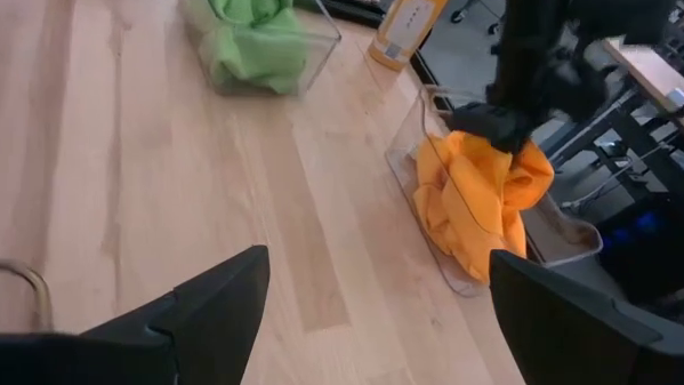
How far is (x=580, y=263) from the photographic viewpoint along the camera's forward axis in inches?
77.32

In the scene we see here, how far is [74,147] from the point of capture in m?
0.33

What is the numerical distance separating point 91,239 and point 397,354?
277 mm

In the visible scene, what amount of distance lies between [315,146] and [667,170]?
229.0cm

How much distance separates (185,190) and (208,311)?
313 millimetres

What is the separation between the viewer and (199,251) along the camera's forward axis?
323mm

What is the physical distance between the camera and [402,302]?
37.5cm

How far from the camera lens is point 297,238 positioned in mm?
373

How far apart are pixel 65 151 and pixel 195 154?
0.11 m

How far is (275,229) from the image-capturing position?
14.54 inches

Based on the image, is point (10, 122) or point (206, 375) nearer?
point (206, 375)

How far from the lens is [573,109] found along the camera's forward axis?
1.124ft

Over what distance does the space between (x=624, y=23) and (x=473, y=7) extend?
4.05 metres

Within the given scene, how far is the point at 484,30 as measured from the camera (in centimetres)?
357.4

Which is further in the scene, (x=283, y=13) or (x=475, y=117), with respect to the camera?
(x=283, y=13)

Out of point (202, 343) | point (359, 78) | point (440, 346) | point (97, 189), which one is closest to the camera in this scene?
point (202, 343)

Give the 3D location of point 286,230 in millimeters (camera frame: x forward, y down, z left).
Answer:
(373, 38, 56)

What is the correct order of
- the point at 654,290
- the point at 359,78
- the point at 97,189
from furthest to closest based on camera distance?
1. the point at 654,290
2. the point at 359,78
3. the point at 97,189

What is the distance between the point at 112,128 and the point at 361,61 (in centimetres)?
41.3

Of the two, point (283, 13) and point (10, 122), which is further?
point (283, 13)

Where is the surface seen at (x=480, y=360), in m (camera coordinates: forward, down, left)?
(0.369, 0.171, -0.140)

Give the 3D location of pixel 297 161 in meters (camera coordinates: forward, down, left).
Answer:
(0.437, -0.036, 0.052)

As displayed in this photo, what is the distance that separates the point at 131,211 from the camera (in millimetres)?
321
